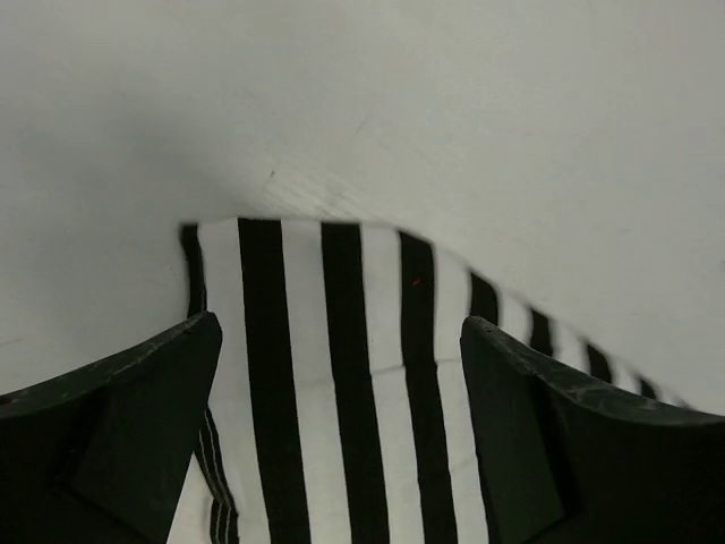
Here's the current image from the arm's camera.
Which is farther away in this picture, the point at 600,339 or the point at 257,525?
The point at 600,339 is further away.
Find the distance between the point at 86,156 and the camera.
Around 8.1 inches.
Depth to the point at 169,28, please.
About 8.2 inches.
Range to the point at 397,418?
The depth is 10.4 inches.
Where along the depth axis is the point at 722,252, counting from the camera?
Approximately 12.4 inches.
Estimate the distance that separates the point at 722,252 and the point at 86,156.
approx 15.9 inches
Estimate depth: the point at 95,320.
Around 8.5 inches.
